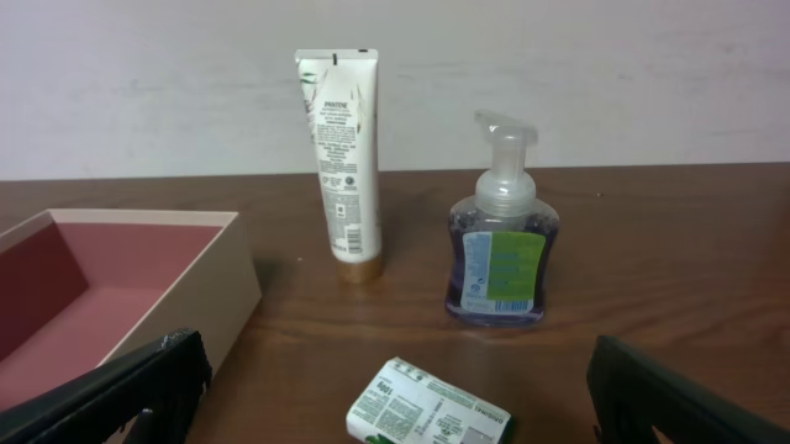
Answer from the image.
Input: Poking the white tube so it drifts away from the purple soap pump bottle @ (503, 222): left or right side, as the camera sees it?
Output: Right.
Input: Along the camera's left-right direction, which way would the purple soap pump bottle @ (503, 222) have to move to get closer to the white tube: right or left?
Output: Left.
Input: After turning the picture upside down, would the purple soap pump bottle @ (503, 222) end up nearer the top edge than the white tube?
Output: Yes.
